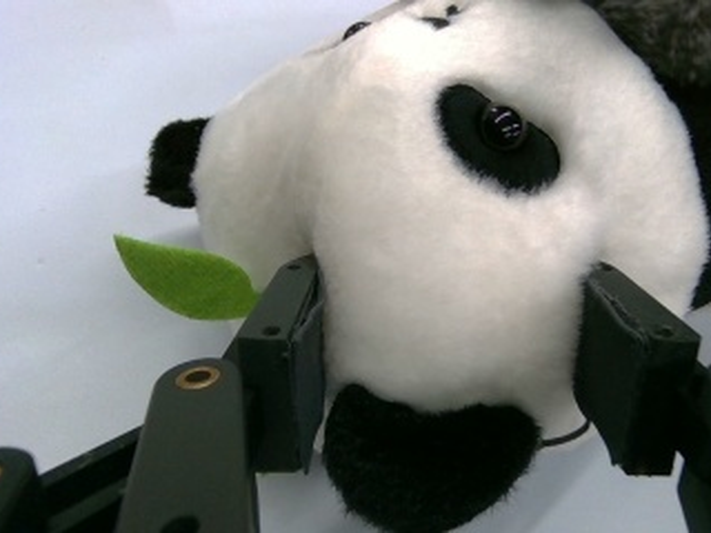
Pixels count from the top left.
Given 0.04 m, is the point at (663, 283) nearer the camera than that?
no

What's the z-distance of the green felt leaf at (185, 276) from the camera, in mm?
117 mm

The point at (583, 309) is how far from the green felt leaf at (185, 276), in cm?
8.8 cm

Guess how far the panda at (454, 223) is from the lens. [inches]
3.8 in

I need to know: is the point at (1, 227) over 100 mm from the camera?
yes

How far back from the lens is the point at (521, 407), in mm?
89 mm

